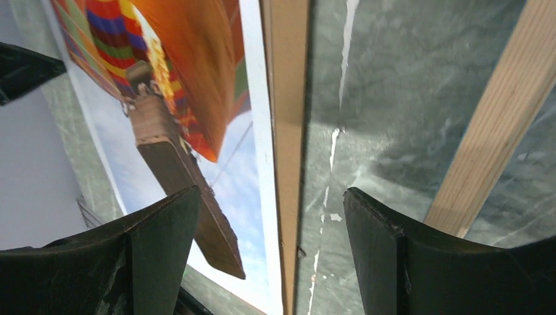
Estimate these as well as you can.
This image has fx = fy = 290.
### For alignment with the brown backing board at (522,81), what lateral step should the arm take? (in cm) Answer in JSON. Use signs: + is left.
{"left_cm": -8.5}

